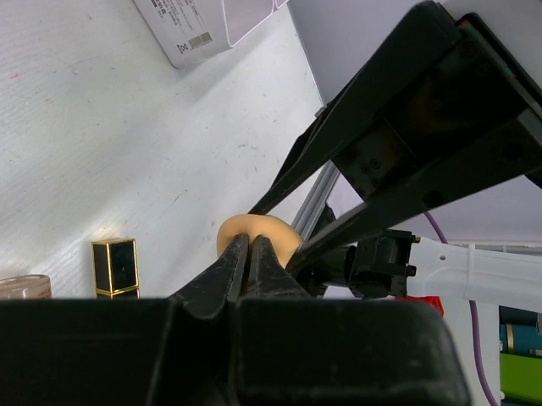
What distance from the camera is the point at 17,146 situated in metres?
0.212

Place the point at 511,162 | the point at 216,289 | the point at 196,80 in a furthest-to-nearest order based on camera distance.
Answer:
the point at 196,80 → the point at 511,162 → the point at 216,289

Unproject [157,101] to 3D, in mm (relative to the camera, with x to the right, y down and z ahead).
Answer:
(-98, -95, 301)

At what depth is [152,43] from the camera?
299 mm

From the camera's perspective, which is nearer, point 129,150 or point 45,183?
point 45,183

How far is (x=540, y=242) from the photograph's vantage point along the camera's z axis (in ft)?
2.146

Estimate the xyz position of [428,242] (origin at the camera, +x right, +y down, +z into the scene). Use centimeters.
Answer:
(20.7, 4.6, 41.8)

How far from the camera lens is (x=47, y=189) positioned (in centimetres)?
22.5

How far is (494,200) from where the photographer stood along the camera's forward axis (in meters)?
0.637

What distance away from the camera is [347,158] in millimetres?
169

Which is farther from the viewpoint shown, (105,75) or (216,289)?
(105,75)

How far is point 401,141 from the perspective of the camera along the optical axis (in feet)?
0.489

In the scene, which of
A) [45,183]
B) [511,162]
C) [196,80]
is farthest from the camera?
[196,80]

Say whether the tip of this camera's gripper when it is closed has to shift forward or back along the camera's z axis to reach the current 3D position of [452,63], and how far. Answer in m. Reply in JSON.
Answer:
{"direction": "back", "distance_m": 0.025}

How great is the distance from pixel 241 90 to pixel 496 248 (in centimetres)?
62.8

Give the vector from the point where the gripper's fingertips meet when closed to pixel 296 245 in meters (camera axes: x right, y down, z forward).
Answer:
(0.021, 0.003, 0.013)

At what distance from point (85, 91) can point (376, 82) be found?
21.6 cm

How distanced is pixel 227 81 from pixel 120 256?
0.234 m

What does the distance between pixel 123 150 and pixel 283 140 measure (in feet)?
0.816

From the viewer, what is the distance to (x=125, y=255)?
9.69 inches

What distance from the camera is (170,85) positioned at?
31.3cm

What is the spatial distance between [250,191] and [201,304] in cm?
33.4

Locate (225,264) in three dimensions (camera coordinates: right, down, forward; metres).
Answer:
(-0.012, 0.018, 0.105)

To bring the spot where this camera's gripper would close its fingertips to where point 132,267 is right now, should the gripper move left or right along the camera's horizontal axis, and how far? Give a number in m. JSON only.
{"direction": "left", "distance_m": 0.094}

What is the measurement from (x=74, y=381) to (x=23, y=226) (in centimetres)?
23.0

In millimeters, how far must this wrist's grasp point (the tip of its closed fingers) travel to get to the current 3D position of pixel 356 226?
49

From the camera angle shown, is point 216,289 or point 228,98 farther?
point 228,98
